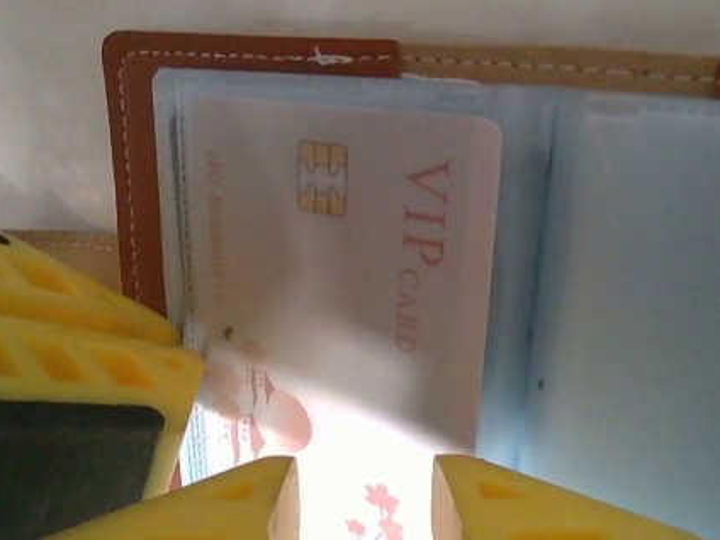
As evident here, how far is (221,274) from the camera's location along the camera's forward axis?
119mm

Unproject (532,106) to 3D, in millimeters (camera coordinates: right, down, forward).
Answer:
(24, -22, 90)

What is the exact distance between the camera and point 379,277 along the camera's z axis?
105 millimetres

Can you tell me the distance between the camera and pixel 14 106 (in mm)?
140

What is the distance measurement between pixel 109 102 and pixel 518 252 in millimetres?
81

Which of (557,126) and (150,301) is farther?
(150,301)

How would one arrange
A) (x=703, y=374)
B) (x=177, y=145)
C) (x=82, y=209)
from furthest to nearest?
(x=82, y=209) > (x=177, y=145) > (x=703, y=374)

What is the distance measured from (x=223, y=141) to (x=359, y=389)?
0.047 m

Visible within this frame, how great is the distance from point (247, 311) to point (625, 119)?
69mm

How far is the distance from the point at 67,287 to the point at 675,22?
0.343ft

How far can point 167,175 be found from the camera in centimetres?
12.0

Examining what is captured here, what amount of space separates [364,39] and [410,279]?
0.038 meters

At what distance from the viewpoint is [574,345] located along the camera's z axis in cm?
9.5

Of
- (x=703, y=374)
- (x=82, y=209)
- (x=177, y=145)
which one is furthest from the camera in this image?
(x=82, y=209)

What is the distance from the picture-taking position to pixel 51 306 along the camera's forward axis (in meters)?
0.107

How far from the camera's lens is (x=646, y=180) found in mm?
83

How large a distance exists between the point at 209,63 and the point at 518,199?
0.057 metres

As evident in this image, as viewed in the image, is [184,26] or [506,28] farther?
[184,26]

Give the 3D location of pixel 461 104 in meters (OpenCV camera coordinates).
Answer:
(0.014, -0.023, 0.092)

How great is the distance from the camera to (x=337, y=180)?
103 millimetres

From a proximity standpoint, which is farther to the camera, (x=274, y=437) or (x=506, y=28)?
(x=274, y=437)

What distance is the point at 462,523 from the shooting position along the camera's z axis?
7.2 cm

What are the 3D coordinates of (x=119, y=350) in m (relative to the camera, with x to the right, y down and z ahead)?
(-0.037, 0.012, 0.103)
